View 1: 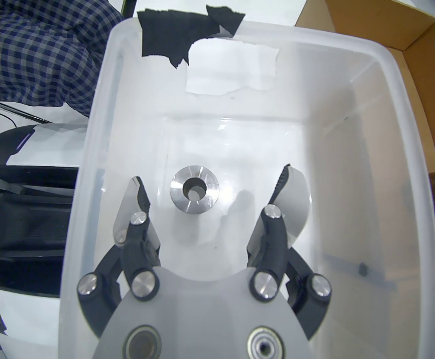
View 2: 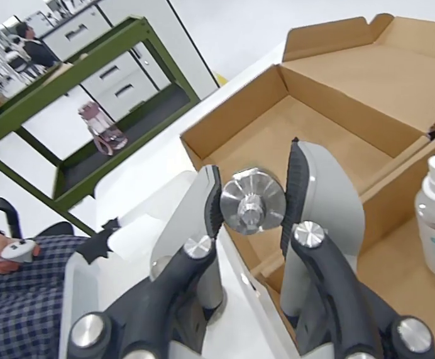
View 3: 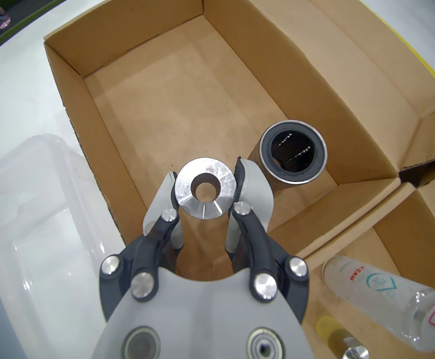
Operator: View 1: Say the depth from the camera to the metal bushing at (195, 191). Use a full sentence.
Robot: The distance from the camera to the metal bushing at (195, 191) is 13.0 centimetres.
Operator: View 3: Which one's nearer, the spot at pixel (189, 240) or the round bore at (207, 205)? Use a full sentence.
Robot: Of the round bore at (207, 205) and the spot at pixel (189, 240), the one nearer the lens is the round bore at (207, 205).
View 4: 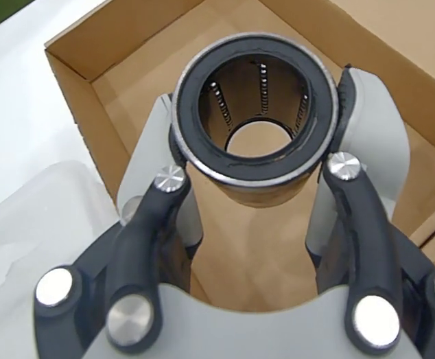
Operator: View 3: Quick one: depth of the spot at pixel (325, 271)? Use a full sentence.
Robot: As far as I can tell, the spot at pixel (325, 271) is 17.4 centimetres from the camera.
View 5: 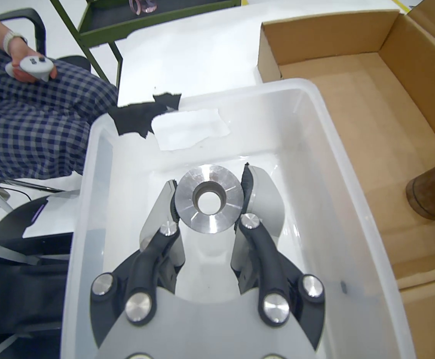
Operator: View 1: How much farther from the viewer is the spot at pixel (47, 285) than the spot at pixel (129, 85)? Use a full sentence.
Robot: The extra depth of the spot at pixel (47, 285) over the spot at pixel (129, 85) is 25.3 centimetres.
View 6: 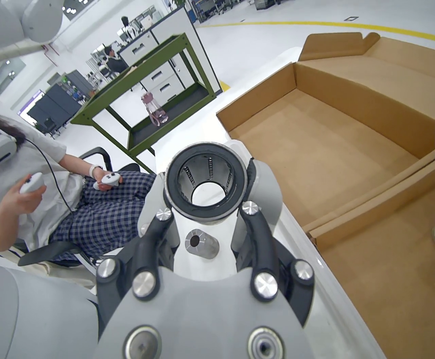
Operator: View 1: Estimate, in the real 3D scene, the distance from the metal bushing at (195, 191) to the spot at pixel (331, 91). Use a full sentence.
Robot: The direct distance between the metal bushing at (195, 191) and the spot at pixel (331, 91) works out to 15.4 centimetres.
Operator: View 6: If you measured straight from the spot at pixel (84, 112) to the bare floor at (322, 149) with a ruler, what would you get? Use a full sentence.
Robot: Between the spot at pixel (84, 112) and the bare floor at (322, 149), the distance is 99.7 centimetres.
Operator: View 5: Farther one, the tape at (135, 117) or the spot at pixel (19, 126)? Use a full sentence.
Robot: Of the tape at (135, 117) and the spot at pixel (19, 126), the more distant from the viewpoint is the spot at pixel (19, 126).
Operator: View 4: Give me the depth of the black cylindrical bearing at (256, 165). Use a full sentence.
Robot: The black cylindrical bearing at (256, 165) has a depth from the camera of 9.9 centimetres.
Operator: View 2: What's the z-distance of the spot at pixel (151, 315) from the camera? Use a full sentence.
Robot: The depth of the spot at pixel (151, 315) is 7.3 centimetres.
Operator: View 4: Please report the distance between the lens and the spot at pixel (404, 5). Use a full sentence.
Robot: The camera sees the spot at pixel (404, 5) at a depth of 21.7 centimetres.
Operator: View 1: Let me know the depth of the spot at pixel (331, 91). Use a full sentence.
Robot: Relative to the camera, the spot at pixel (331, 91) sits at a depth of 14.3 centimetres.
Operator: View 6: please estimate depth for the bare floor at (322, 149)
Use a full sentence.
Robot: The bare floor at (322, 149) sits 27.8 centimetres from the camera.
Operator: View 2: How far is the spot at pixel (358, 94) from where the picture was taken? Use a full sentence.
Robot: From where the picture was taken, the spot at pixel (358, 94) is about 34.0 centimetres away.
